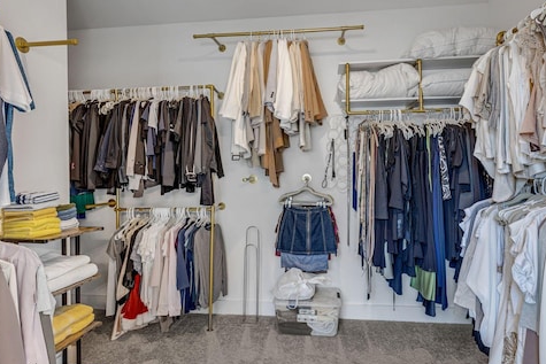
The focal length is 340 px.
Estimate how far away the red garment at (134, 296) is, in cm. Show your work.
Endpoints: (140, 275), (123, 318)
Actual size ~ 36.4 cm
Apparent size = sqrt((140 - 123)**2 + (318 - 275)**2) = 46 px
Depth = focal length * actual size / apparent size = 340 * 36.4 / 46 = 269.0 cm
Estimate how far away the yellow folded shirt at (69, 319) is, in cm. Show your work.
Endpoints: (52, 325), (92, 307)
Actual size ~ 23.6 cm
Apparent size = sqrt((92 - 52)**2 + (325 - 307)**2) = 44 px
Depth = focal length * actual size / apparent size = 340 * 23.6 / 44 = 182.4 cm
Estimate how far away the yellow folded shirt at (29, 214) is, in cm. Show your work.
Endpoints: (2, 215), (57, 212)
Actual size ~ 27.5 cm
Apparent size = sqrt((57 - 2)**2 + (215 - 212)**2) = 55 px
Depth = focal length * actual size / apparent size = 340 * 27.5 / 55 = 170.0 cm
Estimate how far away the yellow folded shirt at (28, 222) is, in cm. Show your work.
Endpoints: (2, 225), (60, 221)
Actual size ~ 28.5 cm
Apparent size = sqrt((60 - 2)**2 + (225 - 221)**2) = 58 px
Depth = focal length * actual size / apparent size = 340 * 28.5 / 58 = 167.1 cm
